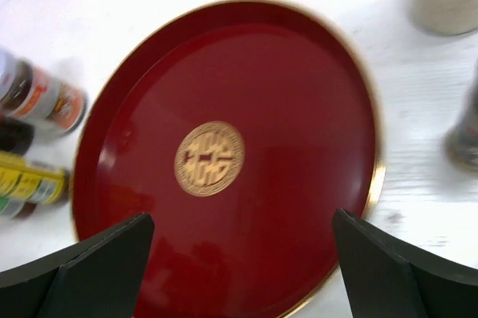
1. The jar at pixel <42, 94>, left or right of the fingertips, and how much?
For the jar at pixel <42, 94>: 219 mm to the left.
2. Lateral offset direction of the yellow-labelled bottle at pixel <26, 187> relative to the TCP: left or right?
Pretty sure it's left.
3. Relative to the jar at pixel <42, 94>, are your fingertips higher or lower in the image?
The fingertips are lower in the image.
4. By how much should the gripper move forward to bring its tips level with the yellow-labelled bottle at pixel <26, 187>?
Around 116 mm to go.
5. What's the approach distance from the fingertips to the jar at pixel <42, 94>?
Still 204 mm.
